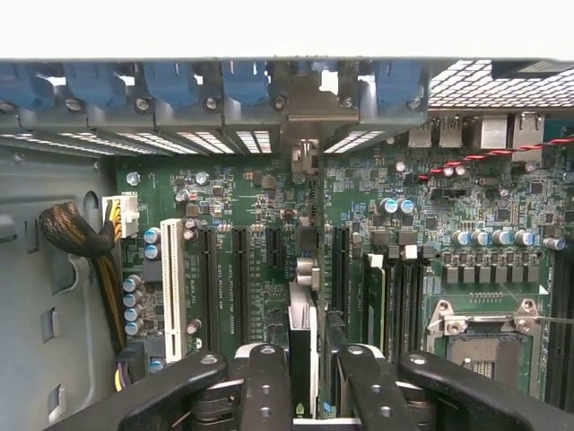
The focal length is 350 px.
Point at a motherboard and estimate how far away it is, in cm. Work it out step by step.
Position in the image: (437, 265)
Edge pixels: (122, 245), (552, 273)
Size in pixels = sqrt((552 - 122)^2 + (273 - 245)^2) = 431 px
Physical size: about 27.4 cm
Distance from the camera = focal length * physical size / size in pixels = 350 * 27.4 / 431 = 22.3 cm
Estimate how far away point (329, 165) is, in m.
0.216
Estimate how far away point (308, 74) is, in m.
0.103
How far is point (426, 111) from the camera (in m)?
0.108
